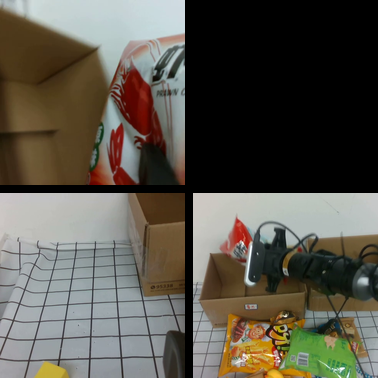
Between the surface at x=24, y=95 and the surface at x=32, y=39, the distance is 12.9 centimetres.
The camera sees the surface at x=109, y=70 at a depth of 36.4 centimetres.
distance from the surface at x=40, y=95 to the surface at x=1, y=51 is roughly 13.0 centimetres
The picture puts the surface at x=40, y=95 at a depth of 41.4 centimetres.
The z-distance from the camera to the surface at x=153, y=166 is 9.2 centimetres.
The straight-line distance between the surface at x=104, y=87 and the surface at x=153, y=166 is 25.4 centimetres.
